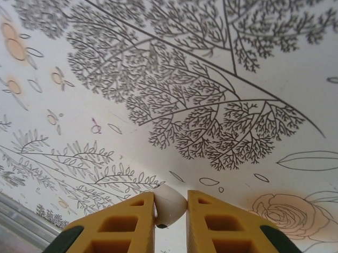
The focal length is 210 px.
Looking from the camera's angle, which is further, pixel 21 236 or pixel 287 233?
pixel 21 236

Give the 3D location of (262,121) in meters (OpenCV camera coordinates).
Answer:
(0.031, -0.002, 0.070)

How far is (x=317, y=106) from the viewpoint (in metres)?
0.06

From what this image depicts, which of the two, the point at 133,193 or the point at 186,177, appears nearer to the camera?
the point at 186,177

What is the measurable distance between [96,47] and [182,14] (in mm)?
37

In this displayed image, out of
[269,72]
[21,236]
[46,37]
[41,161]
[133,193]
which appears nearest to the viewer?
[269,72]

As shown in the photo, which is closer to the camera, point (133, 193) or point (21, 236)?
point (133, 193)

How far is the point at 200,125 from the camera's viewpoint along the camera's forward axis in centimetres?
8.1

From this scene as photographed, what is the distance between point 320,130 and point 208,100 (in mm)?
36

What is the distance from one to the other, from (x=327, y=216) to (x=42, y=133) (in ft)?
0.48

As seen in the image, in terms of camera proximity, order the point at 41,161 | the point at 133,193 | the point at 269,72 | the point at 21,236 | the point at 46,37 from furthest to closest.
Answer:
1. the point at 21,236
2. the point at 41,161
3. the point at 133,193
4. the point at 46,37
5. the point at 269,72

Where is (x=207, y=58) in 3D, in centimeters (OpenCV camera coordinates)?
(1.2, -2.2, 6.7)

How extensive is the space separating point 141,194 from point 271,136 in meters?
0.06

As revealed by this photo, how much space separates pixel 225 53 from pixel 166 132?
0.04 metres

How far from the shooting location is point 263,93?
66 millimetres

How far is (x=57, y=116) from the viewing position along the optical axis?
0.11 metres

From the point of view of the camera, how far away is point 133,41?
0.07m

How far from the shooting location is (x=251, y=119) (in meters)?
0.07

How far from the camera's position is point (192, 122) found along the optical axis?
0.08 meters

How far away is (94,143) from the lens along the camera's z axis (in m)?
0.11

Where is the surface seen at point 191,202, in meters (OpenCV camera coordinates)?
(0.008, 0.029, 0.080)

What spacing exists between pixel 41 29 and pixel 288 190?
4.66 inches

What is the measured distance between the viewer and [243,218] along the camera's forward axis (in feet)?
0.22
